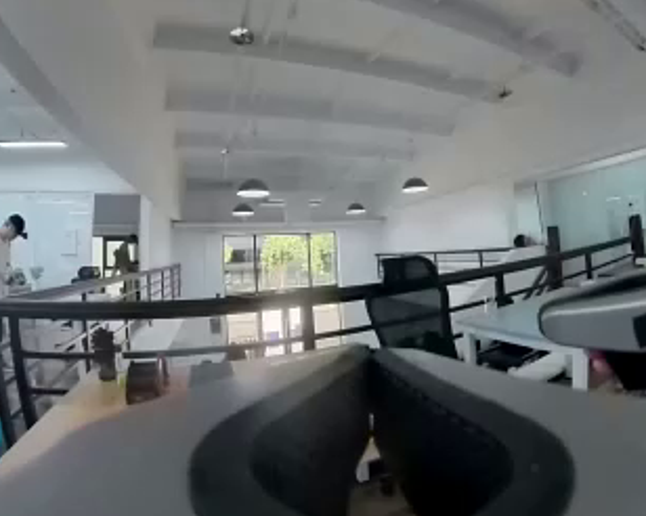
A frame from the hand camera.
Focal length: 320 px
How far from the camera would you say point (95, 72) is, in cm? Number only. 192.3
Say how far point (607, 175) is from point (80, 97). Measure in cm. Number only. 738.6
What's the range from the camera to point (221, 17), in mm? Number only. 2900
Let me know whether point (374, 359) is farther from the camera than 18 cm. no
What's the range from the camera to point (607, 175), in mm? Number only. 4326
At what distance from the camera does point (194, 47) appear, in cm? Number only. 321.4
